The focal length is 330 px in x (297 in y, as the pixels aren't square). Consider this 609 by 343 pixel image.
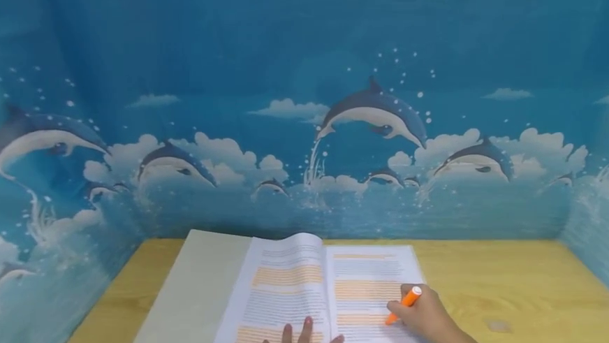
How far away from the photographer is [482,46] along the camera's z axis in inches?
19.02

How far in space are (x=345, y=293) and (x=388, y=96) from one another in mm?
411

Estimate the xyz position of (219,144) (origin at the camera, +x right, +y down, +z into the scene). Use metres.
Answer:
(-0.155, -0.055, 0.623)

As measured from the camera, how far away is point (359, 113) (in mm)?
566

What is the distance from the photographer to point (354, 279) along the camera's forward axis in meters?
0.66

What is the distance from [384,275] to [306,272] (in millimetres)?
164

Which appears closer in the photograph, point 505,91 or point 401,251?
point 505,91

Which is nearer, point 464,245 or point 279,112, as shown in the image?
point 279,112

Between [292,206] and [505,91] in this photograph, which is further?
[292,206]

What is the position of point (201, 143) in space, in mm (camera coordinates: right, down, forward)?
(-188, -57, 628)

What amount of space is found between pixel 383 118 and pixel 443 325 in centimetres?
36.8

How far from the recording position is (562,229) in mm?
730

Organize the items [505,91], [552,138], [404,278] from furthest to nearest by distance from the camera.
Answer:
1. [404,278]
2. [552,138]
3. [505,91]

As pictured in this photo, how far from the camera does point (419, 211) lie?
2.313 feet

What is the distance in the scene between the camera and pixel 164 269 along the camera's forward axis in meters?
0.72

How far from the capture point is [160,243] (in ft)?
2.59

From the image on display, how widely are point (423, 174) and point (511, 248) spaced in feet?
1.09

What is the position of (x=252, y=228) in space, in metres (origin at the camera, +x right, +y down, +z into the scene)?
(-0.119, 0.144, 0.763)

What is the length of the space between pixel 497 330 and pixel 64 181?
0.80 metres

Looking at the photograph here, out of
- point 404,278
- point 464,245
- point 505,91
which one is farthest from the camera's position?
point 464,245

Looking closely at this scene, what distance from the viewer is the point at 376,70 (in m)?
0.52

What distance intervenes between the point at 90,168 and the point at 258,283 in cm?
39.6

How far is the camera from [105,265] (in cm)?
67.5
